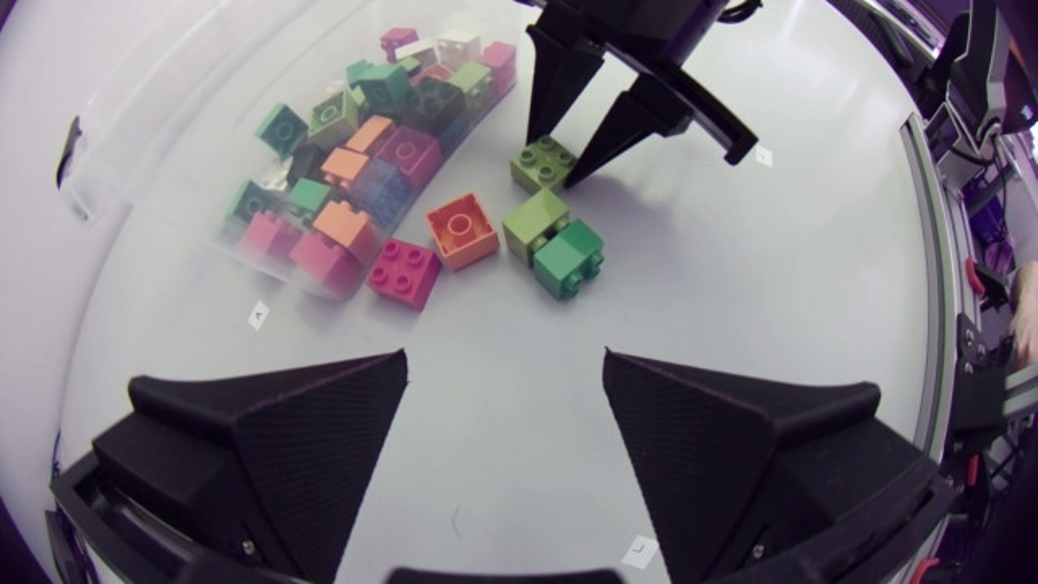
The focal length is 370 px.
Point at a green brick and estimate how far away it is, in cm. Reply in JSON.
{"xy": [539, 219], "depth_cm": 18.7}
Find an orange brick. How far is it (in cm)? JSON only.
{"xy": [459, 224], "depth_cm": 20.8}
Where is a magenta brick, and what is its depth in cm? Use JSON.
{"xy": [409, 151], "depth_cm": 20.1}
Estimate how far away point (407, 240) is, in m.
0.227
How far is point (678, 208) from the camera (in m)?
0.216
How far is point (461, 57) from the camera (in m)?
0.190
